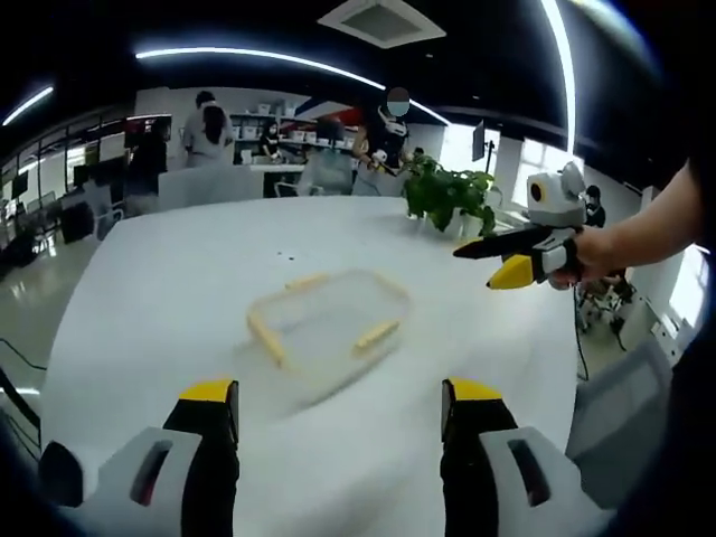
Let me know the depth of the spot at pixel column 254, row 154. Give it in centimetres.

Roughly 415.1 cm

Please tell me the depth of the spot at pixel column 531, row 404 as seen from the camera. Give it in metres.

Roughly 0.212 m

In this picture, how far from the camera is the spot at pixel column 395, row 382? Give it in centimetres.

Roughly 24.9 cm

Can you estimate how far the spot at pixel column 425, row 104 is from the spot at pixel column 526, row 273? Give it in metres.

Roughly 5.713 m

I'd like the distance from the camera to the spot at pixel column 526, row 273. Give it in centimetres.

Roughly 17.2 cm

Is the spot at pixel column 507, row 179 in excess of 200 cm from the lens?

Yes

